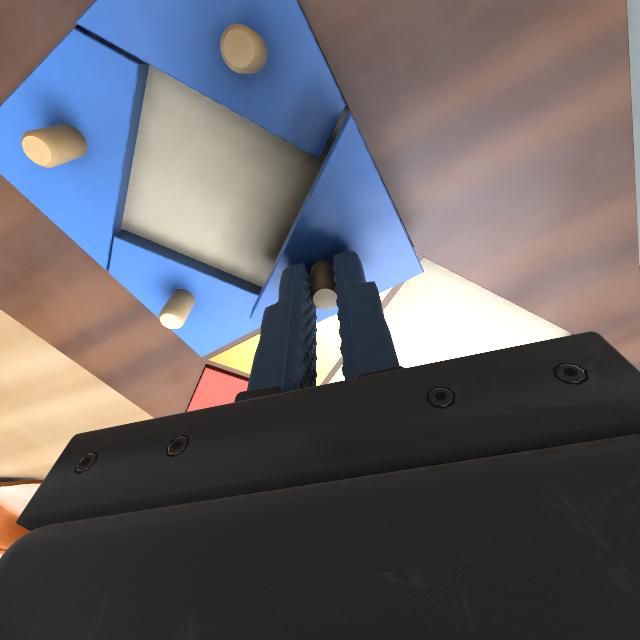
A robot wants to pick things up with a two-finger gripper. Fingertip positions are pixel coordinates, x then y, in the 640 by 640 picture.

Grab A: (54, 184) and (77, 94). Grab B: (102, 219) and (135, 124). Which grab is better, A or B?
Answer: A

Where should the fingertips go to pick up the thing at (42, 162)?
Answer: [[35, 93], [90, 185]]

